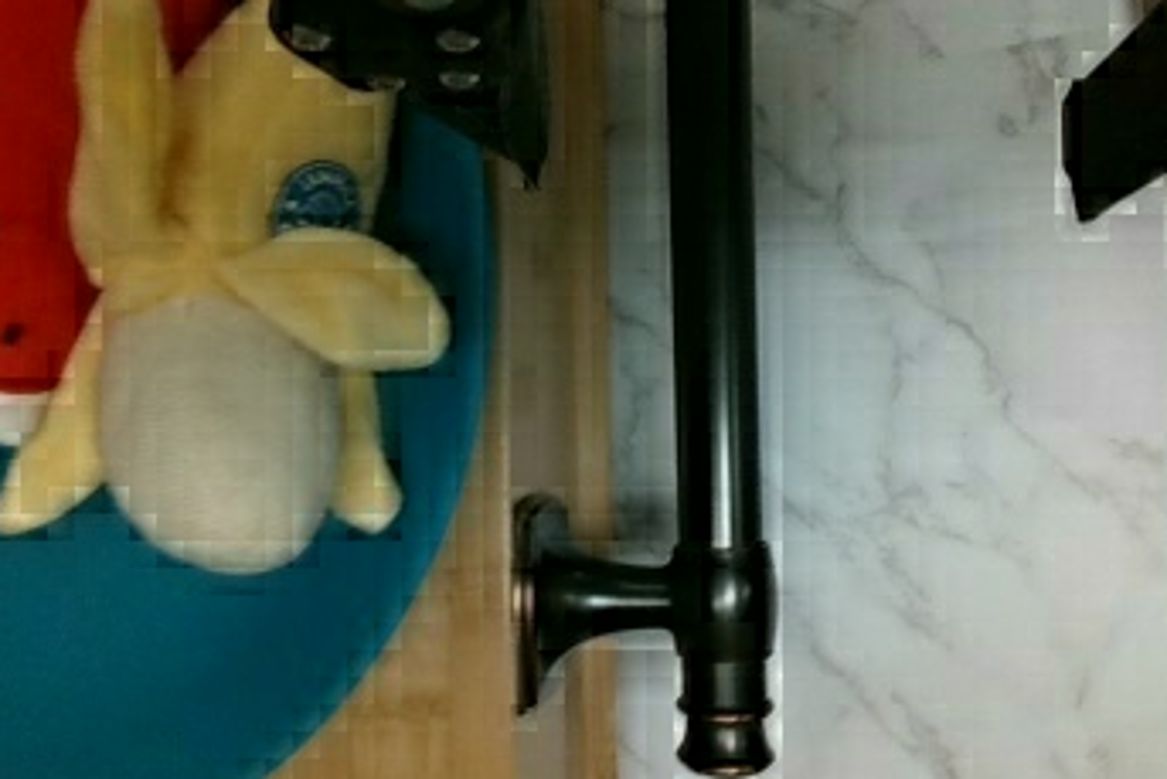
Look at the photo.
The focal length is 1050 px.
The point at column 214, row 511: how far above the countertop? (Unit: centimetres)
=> Roughly 19.0 centimetres.
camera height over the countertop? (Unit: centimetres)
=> Roughly 34.9 centimetres.
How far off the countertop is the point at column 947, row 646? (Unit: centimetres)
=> Roughly 0.0 centimetres.
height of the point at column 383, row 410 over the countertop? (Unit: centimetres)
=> Roughly 14.5 centimetres.
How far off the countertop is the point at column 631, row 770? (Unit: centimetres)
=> Roughly 0.0 centimetres.
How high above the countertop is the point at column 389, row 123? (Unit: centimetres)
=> Roughly 15.0 centimetres.
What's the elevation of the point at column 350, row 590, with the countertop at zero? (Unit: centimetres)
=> Roughly 15.0 centimetres.
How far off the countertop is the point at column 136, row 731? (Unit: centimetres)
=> Roughly 14.5 centimetres.
